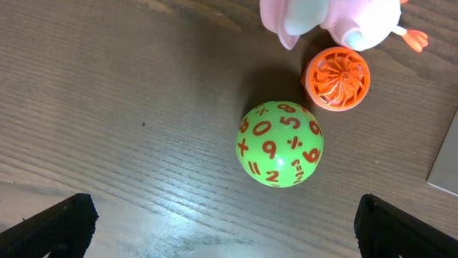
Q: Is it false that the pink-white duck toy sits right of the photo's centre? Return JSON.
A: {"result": "no"}
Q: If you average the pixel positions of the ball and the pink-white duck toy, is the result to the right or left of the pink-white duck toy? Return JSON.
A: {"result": "left"}
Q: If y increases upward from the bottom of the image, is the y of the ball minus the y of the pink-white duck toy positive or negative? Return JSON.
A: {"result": "negative"}
